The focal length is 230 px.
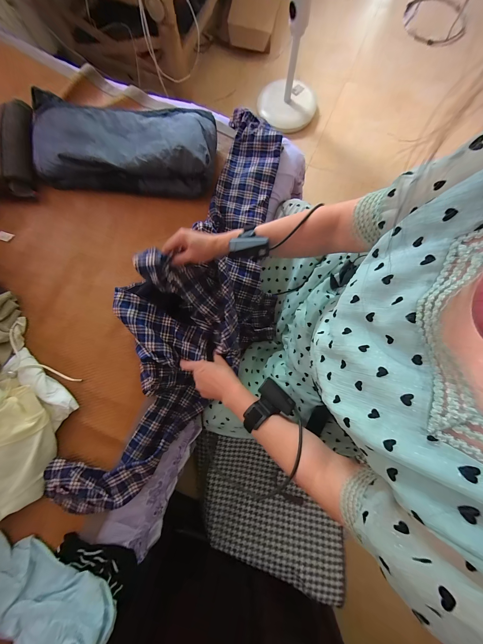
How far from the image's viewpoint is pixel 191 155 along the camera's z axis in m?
0.546

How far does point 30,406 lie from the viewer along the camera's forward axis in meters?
0.525

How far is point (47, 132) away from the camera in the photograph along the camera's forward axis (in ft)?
1.887

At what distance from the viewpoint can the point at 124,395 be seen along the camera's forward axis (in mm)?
562

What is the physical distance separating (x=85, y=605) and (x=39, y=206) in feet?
3.154

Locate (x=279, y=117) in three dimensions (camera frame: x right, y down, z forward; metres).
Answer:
(0.200, -1.085, 1.211)

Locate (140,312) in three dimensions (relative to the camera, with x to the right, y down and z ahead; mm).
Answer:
(-231, -21, 523)

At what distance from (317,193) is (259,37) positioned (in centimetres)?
82.2

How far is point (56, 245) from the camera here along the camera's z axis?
617mm

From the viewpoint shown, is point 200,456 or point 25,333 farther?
point 200,456

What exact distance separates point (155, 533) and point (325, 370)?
2.678 ft

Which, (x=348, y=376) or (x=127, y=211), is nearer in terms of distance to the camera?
(x=348, y=376)

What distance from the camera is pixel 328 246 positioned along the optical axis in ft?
1.324

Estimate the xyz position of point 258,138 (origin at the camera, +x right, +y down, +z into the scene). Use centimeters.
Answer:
(4.7, -50.3, 62.7)

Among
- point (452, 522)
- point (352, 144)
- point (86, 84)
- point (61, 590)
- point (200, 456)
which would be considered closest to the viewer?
point (452, 522)

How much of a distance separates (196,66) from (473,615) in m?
1.769

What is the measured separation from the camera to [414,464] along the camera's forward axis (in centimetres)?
17.0

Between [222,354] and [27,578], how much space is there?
0.652 m

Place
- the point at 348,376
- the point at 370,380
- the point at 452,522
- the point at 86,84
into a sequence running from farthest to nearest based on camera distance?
the point at 86,84, the point at 348,376, the point at 370,380, the point at 452,522

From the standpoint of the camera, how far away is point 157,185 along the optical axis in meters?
0.597

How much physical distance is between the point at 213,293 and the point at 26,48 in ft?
3.205

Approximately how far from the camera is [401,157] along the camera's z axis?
1.240 meters

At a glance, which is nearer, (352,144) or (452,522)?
(452,522)
